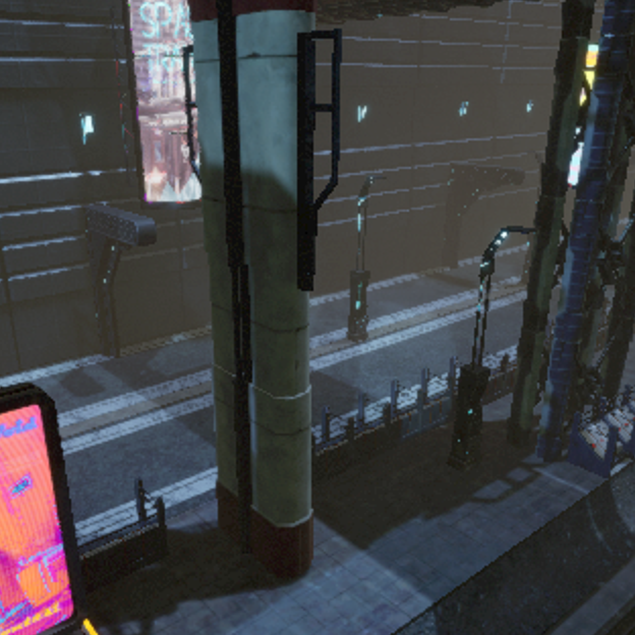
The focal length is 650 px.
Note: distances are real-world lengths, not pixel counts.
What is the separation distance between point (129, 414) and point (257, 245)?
955 centimetres

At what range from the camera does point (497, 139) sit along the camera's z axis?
3339 centimetres

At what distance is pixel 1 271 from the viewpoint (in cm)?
1885

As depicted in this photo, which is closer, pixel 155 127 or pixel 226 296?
pixel 226 296

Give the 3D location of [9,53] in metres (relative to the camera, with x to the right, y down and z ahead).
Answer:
(-8.45, -7.16, 17.79)

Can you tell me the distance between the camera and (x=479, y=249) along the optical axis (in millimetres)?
35143

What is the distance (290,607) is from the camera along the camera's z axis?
35.6 ft

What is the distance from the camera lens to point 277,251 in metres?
9.49

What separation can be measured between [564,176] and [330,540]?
348 inches

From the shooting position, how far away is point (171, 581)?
11367 mm

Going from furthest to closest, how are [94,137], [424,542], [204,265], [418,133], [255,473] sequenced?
1. [418,133]
2. [204,265]
3. [94,137]
4. [424,542]
5. [255,473]

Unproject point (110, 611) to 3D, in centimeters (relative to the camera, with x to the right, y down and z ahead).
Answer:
(-353, 502, 1062)

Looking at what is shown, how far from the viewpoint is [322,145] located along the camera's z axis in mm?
26217

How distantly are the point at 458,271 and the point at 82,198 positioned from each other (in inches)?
730

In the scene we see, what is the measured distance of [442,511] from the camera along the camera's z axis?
1355 cm

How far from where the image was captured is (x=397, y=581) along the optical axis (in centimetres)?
1154

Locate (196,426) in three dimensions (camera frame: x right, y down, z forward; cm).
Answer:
(-322, 290, 1690)

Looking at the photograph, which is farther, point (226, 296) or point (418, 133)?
point (418, 133)

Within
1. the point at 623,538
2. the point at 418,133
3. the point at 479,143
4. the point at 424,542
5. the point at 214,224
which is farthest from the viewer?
the point at 479,143

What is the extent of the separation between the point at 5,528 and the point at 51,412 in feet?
21.9

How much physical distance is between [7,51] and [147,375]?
9.82 m

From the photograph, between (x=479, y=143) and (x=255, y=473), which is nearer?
(x=255, y=473)

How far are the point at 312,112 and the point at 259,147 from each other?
0.89 m
